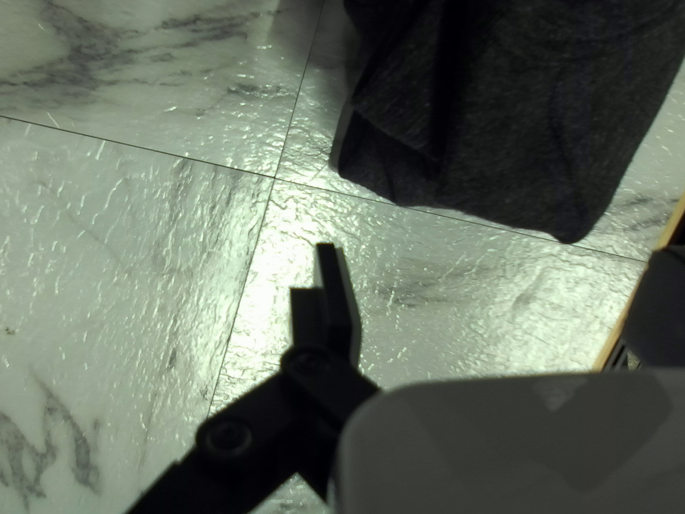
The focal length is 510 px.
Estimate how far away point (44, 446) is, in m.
0.272
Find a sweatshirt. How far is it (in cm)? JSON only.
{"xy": [497, 113], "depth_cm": 21.7}
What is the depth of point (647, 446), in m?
0.066
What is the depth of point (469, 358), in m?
0.359
